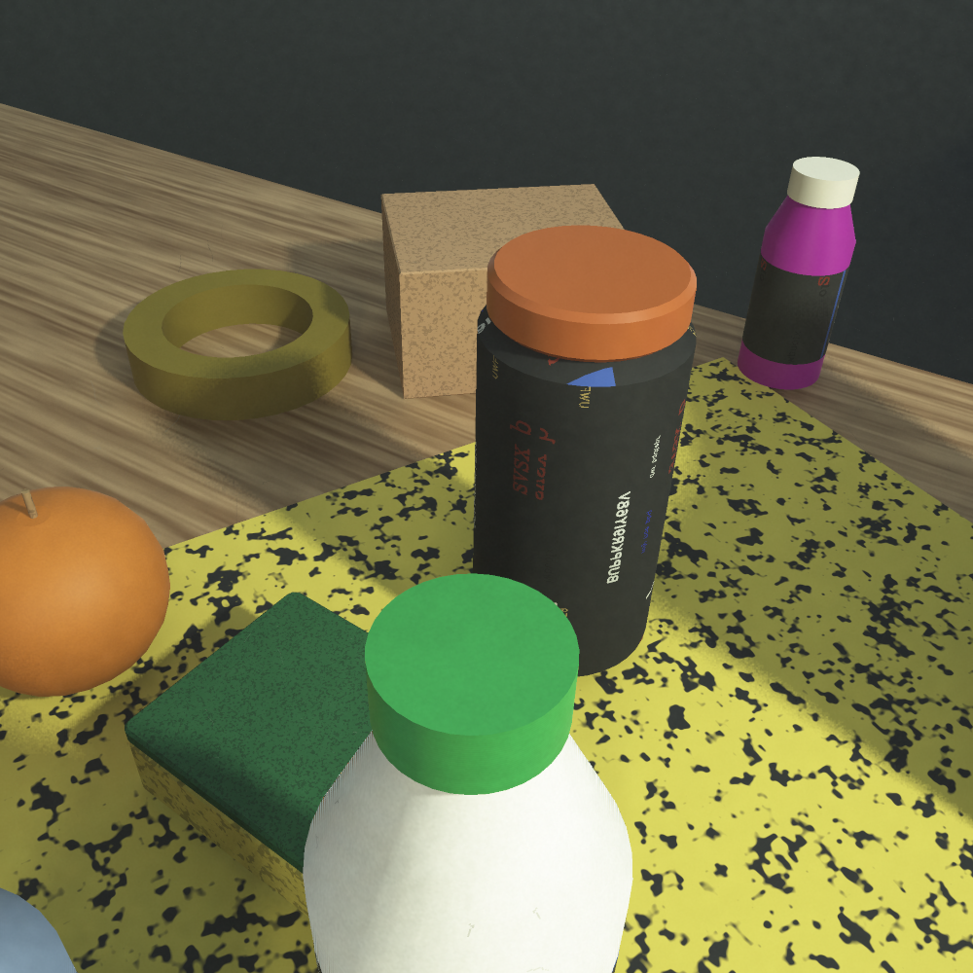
From where this photo was taken, how far away is the jar at 581,422? No need to be exact. 0.28 m
camera to the bottle at 800,276 distance pls
No need to be exact. 0.47 m
dist pixel 564,208 to the jar at 581,422? No need to be exact. 0.27 m
Answer this for the image: pixel 649,285 closer to the camera than pixel 564,208? (Y/N) Y
depth of pixel 530,210
No need to be exact. 0.51 m
How far away does pixel 645,93 sit from the point where this was shot? No need to be exact. 2.83 m
please estimate depth for pixel 863,270
No need to be exact. 1.97 m
How far does the camera sit from pixel 657,234? No need to be exact. 2.09 m
